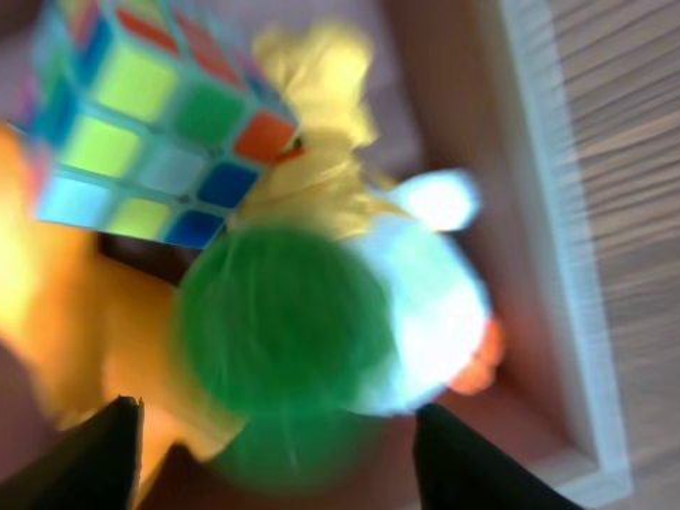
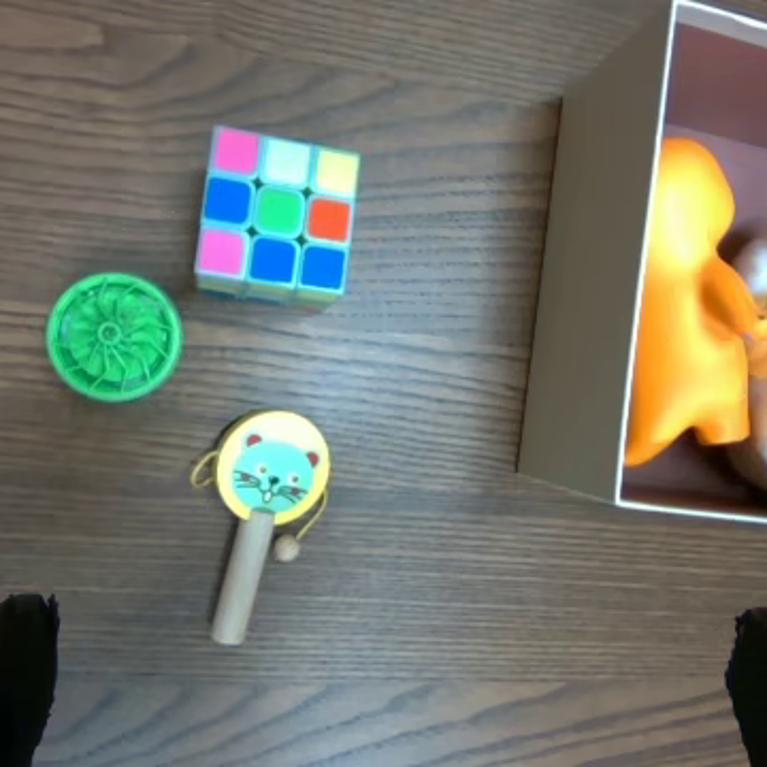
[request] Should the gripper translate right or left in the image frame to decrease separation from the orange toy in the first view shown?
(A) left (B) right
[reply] A
